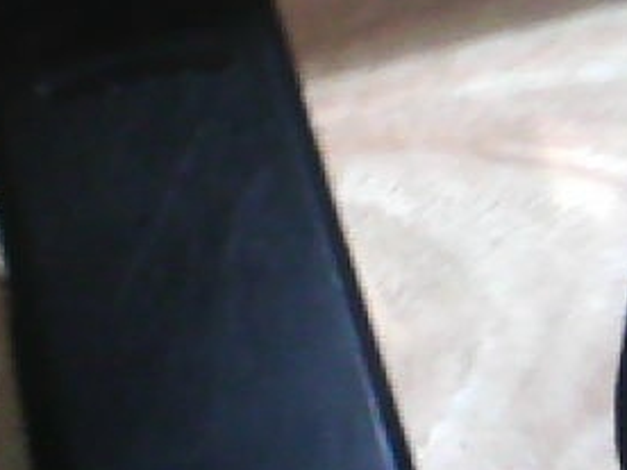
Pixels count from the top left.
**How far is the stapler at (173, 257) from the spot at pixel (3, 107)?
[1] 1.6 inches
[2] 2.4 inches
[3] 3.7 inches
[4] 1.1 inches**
4

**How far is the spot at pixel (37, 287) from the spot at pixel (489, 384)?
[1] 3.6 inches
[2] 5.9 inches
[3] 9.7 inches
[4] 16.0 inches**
1

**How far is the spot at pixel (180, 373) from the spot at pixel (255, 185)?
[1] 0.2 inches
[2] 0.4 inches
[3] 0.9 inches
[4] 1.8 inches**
3

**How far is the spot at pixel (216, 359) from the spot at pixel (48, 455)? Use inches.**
0.8 inches

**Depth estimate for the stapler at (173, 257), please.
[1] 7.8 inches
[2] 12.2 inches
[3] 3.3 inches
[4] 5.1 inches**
4

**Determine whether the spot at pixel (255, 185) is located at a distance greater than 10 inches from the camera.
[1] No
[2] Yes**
1

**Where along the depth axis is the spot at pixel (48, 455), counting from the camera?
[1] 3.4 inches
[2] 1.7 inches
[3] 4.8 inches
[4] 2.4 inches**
3

